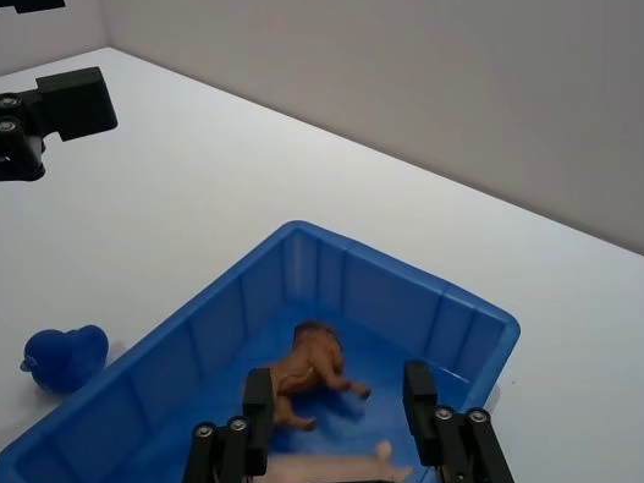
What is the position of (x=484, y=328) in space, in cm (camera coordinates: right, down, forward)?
(10.4, 5.6, 30.4)

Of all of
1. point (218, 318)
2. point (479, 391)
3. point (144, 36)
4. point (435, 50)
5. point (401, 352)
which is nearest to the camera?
point (479, 391)

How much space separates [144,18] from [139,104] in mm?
175

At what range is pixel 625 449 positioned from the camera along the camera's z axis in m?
0.307

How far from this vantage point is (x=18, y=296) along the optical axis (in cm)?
39.5

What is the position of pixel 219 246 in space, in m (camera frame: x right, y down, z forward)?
(-0.096, 0.005, 0.452)

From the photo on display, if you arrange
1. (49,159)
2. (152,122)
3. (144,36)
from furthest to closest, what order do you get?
(144,36), (152,122), (49,159)

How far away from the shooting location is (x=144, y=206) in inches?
19.51

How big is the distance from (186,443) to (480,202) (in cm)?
37.6

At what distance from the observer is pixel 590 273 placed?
1.434 feet

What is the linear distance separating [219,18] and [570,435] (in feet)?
2.041

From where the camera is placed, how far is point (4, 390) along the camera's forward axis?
0.327 m

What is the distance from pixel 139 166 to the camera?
1.797ft

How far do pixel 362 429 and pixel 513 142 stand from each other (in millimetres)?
335

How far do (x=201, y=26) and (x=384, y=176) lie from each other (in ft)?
1.166

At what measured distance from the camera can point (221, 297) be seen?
307mm

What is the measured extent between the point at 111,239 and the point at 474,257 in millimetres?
342

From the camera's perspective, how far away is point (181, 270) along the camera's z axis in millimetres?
426

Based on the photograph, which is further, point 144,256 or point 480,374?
point 144,256

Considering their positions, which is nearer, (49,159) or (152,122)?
(49,159)

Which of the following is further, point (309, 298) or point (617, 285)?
point (617, 285)

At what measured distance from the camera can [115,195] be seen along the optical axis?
507 mm

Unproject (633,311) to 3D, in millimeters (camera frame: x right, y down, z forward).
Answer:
(265, 59, 403)
